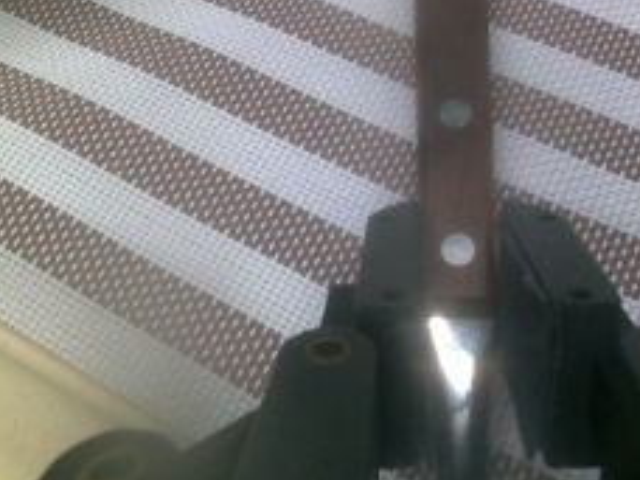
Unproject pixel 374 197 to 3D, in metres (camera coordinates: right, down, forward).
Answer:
(0.011, -0.008, 0.118)

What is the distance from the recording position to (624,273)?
0.343 feet

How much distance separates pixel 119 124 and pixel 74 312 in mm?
40

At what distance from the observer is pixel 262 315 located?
0.375 feet

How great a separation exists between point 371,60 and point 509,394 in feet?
0.246

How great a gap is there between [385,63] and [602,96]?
0.149ft

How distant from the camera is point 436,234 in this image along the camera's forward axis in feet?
0.287

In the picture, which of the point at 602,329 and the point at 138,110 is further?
the point at 138,110

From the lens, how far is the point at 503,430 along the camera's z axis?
0.297 feet

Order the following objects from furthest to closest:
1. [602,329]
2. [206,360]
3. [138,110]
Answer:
[138,110] → [206,360] → [602,329]

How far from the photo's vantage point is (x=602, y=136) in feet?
0.374

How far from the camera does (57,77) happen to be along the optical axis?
0.460 feet

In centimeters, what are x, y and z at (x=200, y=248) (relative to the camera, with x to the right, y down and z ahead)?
(-2.2, 0.1, 12.1)

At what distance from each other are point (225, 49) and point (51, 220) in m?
0.050

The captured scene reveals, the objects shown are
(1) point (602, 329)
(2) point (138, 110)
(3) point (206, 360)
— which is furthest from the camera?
(2) point (138, 110)

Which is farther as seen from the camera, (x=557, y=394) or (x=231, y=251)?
(x=231, y=251)

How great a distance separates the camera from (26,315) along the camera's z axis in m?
0.122

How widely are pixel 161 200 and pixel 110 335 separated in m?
0.027

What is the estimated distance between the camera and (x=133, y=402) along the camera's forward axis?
112 millimetres

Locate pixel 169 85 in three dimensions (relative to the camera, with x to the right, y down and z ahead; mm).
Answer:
(-31, -33, 134)

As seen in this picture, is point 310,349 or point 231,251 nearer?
point 310,349

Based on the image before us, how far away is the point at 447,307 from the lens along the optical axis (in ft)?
0.271
